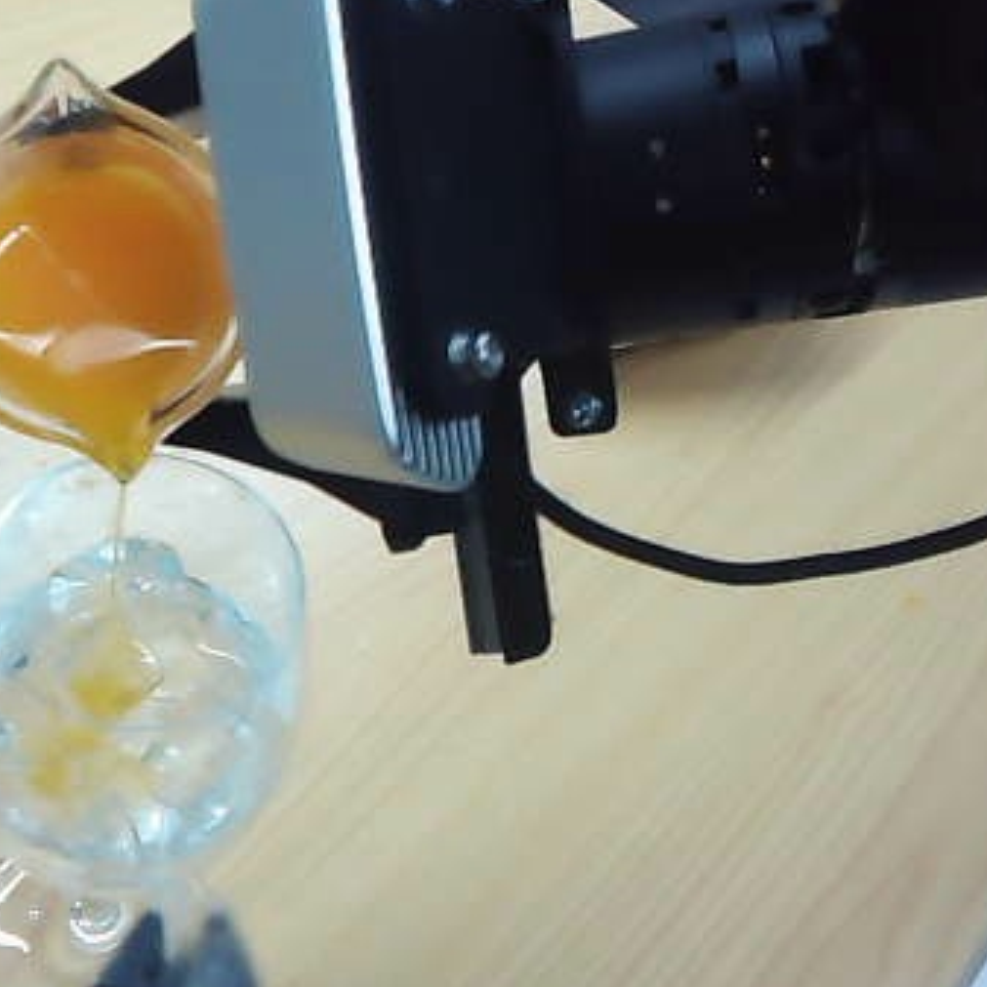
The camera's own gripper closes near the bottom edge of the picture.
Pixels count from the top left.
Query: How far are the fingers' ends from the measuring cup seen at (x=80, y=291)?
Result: Distance is 16.0 cm.
